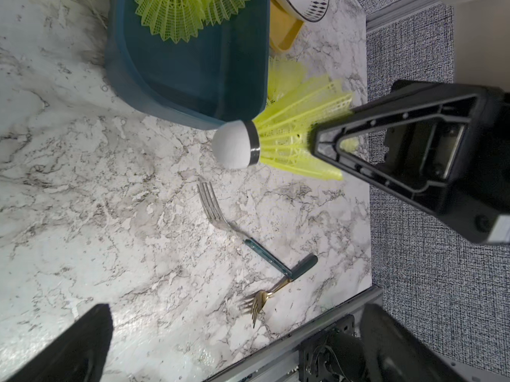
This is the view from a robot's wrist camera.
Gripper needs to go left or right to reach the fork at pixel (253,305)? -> Right
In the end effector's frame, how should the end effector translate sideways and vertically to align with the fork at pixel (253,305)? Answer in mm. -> Right by 30 millimetres / down by 220 millimetres
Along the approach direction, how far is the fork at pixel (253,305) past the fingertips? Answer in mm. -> ~170 millimetres
